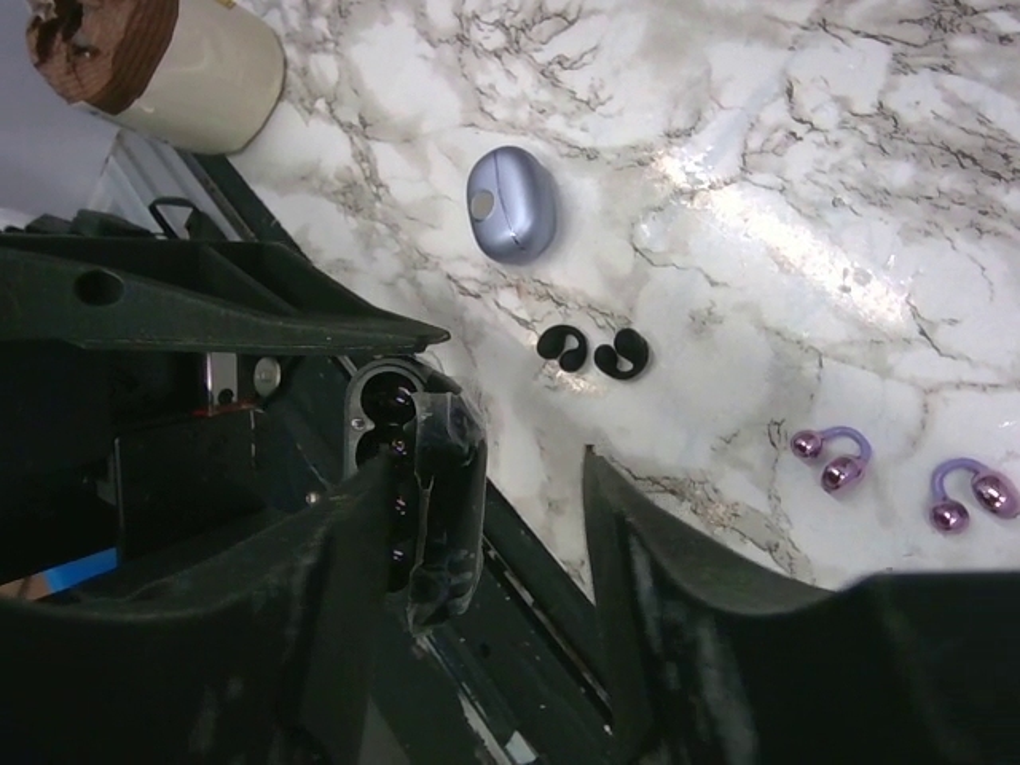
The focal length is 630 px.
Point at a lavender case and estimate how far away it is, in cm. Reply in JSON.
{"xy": [510, 206], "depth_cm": 32.5}
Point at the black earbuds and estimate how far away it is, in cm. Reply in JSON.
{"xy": [558, 341], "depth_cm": 32.5}
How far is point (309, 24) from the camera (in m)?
0.47
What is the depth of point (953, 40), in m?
0.24
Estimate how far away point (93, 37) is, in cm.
40.5
